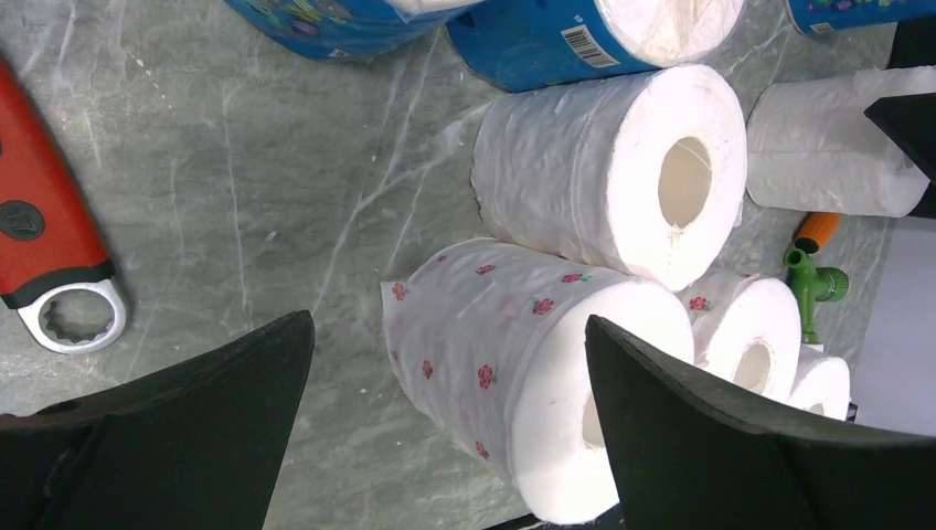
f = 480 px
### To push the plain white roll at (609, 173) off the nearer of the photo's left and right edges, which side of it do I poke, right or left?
Left

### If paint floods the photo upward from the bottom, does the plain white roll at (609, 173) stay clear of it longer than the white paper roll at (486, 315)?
Yes

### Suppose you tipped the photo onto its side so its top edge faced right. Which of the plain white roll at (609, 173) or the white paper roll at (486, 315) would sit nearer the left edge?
The white paper roll

